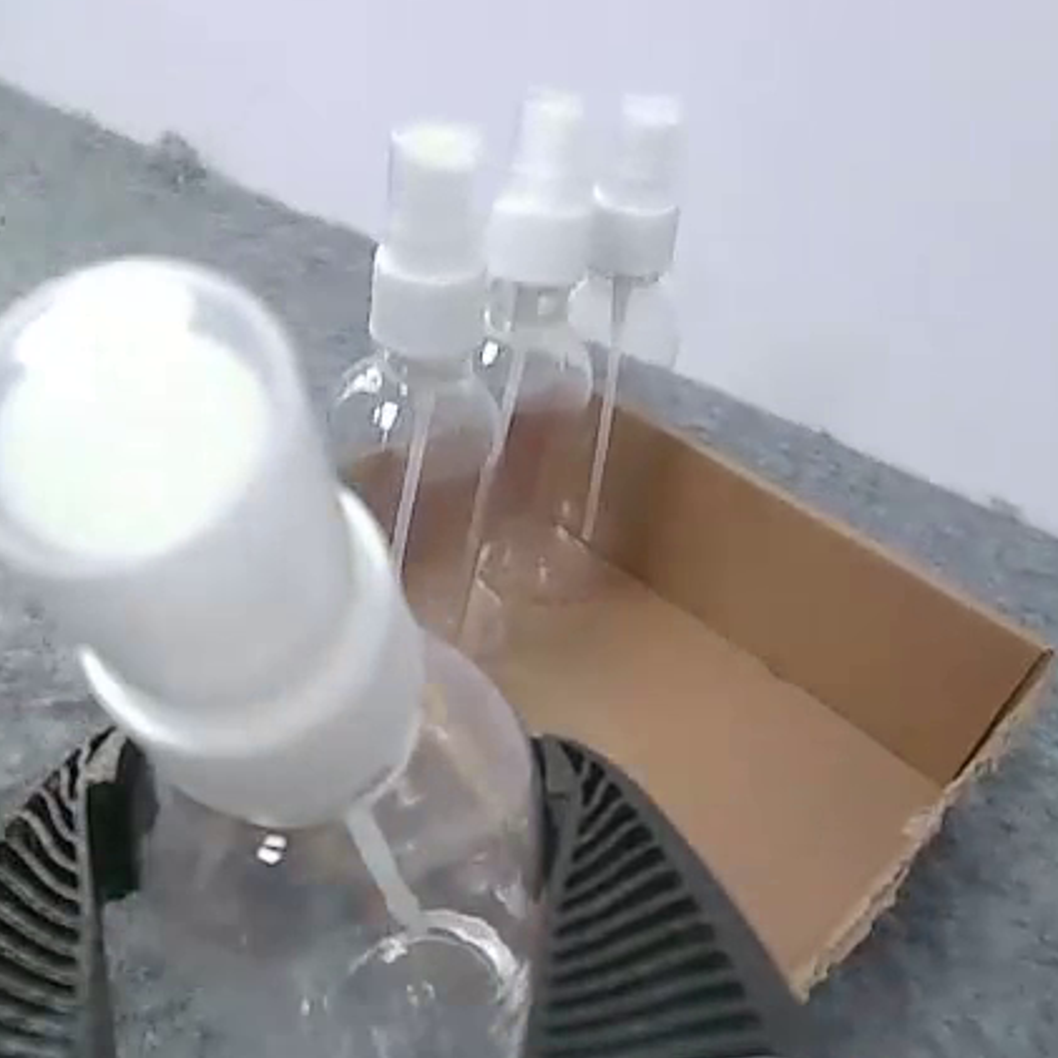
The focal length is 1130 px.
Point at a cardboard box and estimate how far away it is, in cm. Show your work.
Location: (795, 687)
Edges: (558, 606), (939, 826)
Size in the image = √((939 − 558)² + (826 − 606)²) = 440 px
Physical size ≈ 12.2 cm
Depth = focal length × physical size ÷ size in the image = 1130 × 12.2 ÷ 440 = 31.3 cm
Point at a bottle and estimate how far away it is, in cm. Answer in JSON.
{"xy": [343, 848], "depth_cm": 10.5}
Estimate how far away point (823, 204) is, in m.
0.424
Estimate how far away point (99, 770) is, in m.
0.112
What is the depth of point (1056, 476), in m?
0.423
